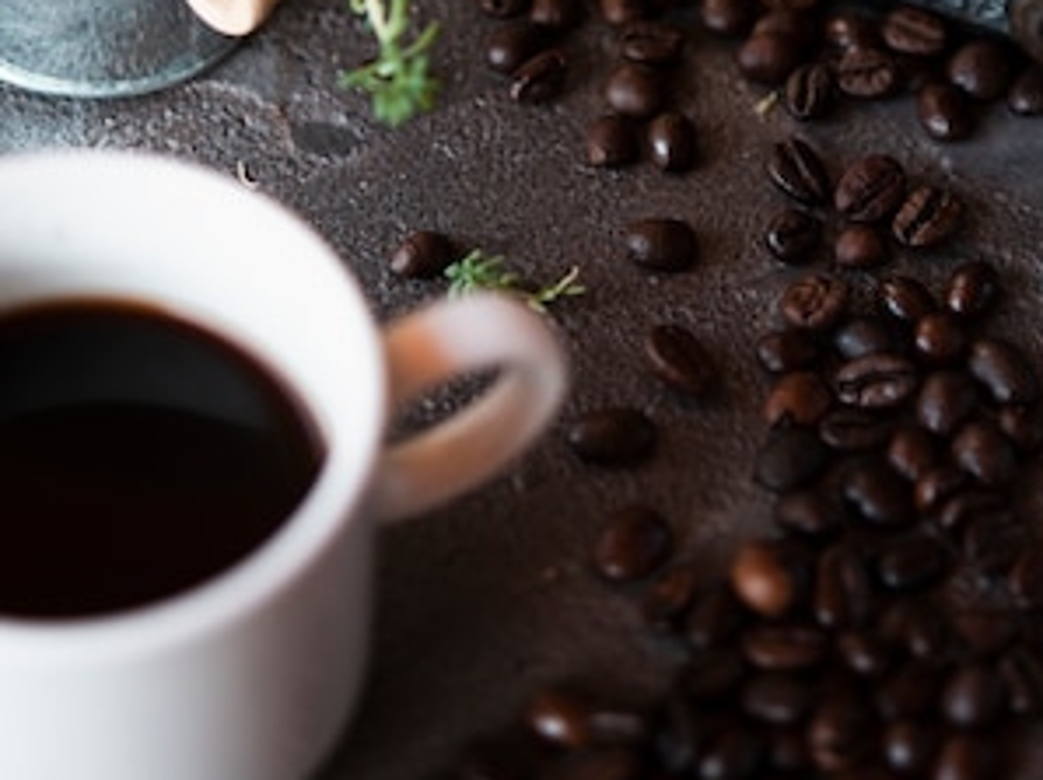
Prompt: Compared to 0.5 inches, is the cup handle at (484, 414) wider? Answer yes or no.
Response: Yes.

